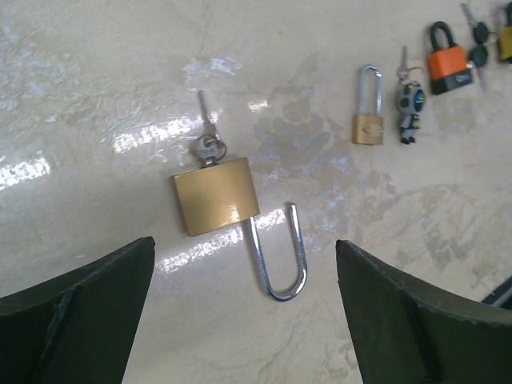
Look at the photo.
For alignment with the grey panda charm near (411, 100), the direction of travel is right.
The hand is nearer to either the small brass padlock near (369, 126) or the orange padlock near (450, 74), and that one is the small brass padlock.
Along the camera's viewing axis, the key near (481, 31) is 35.2 cm out.
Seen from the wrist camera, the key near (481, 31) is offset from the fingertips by 26.1 cm right.
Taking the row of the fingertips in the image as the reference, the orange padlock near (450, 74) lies above it.
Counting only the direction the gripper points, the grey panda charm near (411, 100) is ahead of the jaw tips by 17.8 cm.
